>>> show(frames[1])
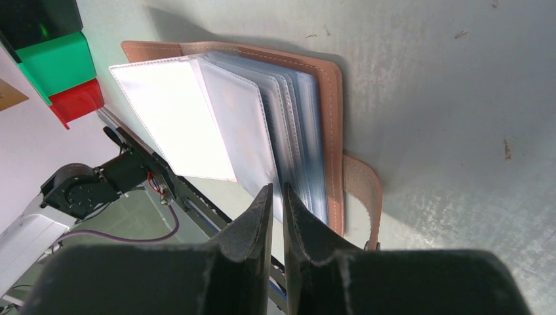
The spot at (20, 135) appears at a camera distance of 61.6 cm.
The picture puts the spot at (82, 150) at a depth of 72.3 cm.
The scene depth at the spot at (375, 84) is 9.3 cm.
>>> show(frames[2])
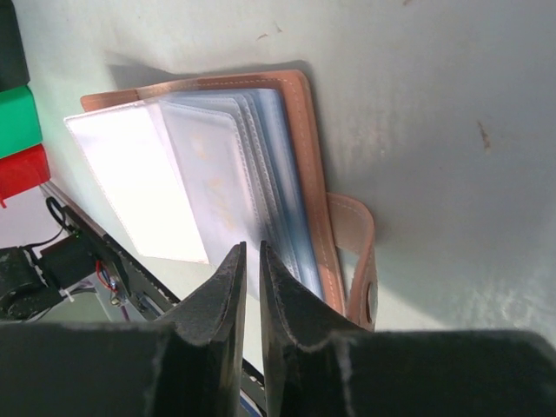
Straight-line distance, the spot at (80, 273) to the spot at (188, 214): 37.7 cm.
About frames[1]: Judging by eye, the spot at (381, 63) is 8.8 cm from the camera.
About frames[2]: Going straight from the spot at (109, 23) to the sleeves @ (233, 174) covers 11.3 cm.
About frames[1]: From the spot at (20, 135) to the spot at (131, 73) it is 66.4 cm.
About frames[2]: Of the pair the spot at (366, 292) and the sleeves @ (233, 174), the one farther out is the sleeves @ (233, 174).
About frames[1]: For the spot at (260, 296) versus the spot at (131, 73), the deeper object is the spot at (131, 73).
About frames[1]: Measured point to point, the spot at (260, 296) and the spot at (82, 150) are 83.5 cm apart.
